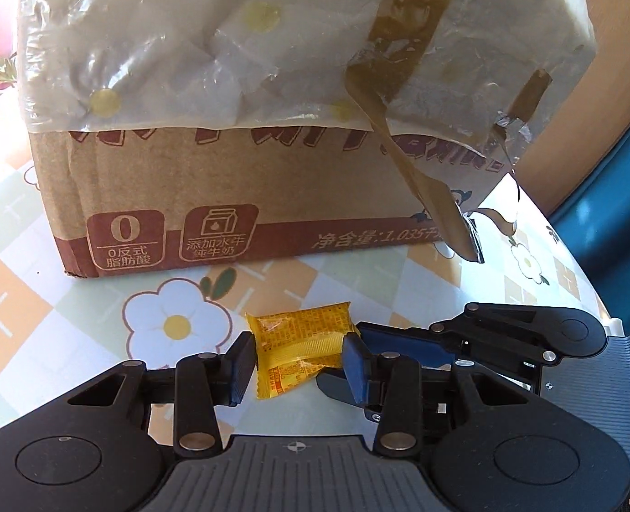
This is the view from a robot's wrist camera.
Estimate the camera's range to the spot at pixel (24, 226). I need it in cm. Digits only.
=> 14.8
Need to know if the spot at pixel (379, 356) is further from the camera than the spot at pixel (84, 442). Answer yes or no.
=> Yes
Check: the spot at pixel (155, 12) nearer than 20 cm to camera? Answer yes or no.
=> Yes
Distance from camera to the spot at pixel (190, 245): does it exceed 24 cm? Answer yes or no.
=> No
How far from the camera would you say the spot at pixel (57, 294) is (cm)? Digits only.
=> 13.8
